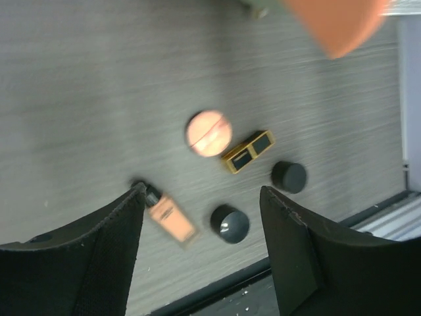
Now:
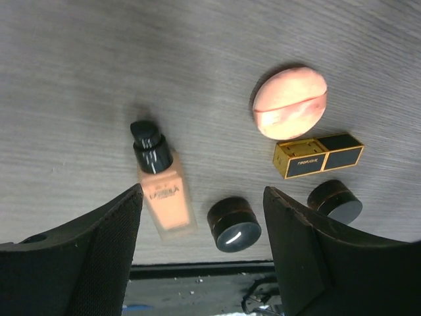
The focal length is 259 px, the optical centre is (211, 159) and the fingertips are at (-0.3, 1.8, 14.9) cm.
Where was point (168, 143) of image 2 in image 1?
[157, 189]
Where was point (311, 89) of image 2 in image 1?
[211, 120]
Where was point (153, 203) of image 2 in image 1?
[163, 223]
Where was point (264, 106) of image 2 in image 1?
[193, 141]
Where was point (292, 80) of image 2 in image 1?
[198, 121]
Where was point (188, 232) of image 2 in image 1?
[197, 236]
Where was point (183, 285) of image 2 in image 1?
[235, 303]
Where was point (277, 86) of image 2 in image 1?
[192, 128]
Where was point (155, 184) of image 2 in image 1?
[158, 210]
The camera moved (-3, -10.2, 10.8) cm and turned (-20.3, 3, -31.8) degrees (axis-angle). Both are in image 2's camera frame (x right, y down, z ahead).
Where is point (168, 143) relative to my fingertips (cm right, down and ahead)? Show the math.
Same point in image 1: (157, 189)
Lens distortion: small
With the camera's turn undone = (157, 189) rotated by (20.3, -3, 31.8) degrees = (158, 61)
Disparity in y = 61 − 143 = -82 px
Pixels from centre = 61 − 159 = -98 px
Depth = (focal length × move down − pixels from centre × move ahead) / disparity = (259 × (-10.2) − (-98) × 10.8) / (-82) = (-2641.8 − (-1058.4)) / (-82) = -1583.4 / (-82) = 19.3 cm
Right of the camera = (x − centre x) × depth / focal length = (168 − 211) × 19.3 / 259 = -3.2 cm
Down from the camera = (y − centre y) × depth / focal length = (143 − 159) × 19.3 / 259 = -1.2 cm
From the fingertips = (right, down, depth) − fingertips = (-3.2, -1.2, 19.3) − (-0.3, 1.8, 14.9) = (-2.9, -3.0, 4.4) cm
Between the fingers? no
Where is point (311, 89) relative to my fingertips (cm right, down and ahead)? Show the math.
Same point in image 1: (211, 120)
Lens distortion: small
With the camera's turn undone = (211, 120) rotated by (20.3, -3, 31.8) degrees = (247, 25)
Disparity in x = 247 − 311 = -64 px
Pixels from centre = 247 − 211 = 36 px
Depth = (focal length × move right − pixels from centre × move ahead) / disparity = (259 × (-3) − 36 × 10.8) / (-64) = (-777 − 388.8) / (-64) = -1165.8 / (-64) = 18.2 cm
Right of the camera = (x − centre x) × depth / focal length = (311 − 211) × 18.2 / 259 = 7.0 cm
Down from the camera = (y − centre y) × depth / focal length = (89 − 159) × 18.2 / 259 = -4.9 cm
From the fingertips = (right, down, depth) − fingertips = (7.0, -4.9, 18.2) − (-0.3, 1.8, 14.9) = (7.3, -6.7, 3.3) cm
Between the fingers? no
